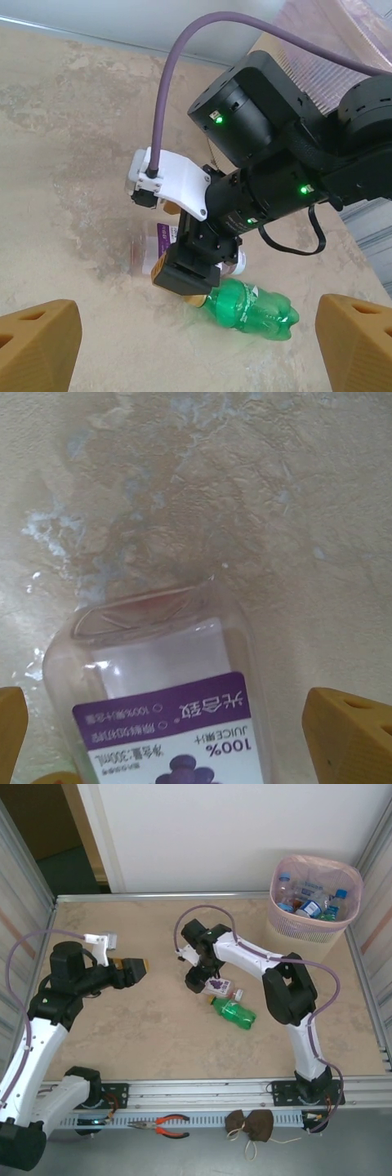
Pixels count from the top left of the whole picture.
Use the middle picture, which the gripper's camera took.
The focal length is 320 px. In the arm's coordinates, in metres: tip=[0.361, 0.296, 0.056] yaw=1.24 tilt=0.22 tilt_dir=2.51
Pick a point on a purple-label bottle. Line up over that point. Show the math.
Purple-label bottle: pixel (164, 686)
Where the gripper would land: (164, 701)
Error right in the image ~ 0.000 m
Error up in the image ~ 0.005 m
Image right, in the arm's axes = (cos(yaw), sin(yaw)) = (cos(1.24), sin(1.24)) = (0.325, 0.946)
Image up, in the arm's axes = (-sin(yaw), cos(yaw)) = (-0.946, 0.325)
Move = error right * image right + error up * image up = 0.000 * (0.325, 0.946) + 0.005 * (-0.946, 0.325) = (-0.005, 0.002) m
Target = tip + move = (0.361, 0.296) + (-0.005, 0.002) = (0.356, 0.298) m
Distance to move = sqrt((-0.005)**2 + 0.002**2) = 0.005 m
Already lined up (within 0.02 m)? 0.005 < 0.02, so yes
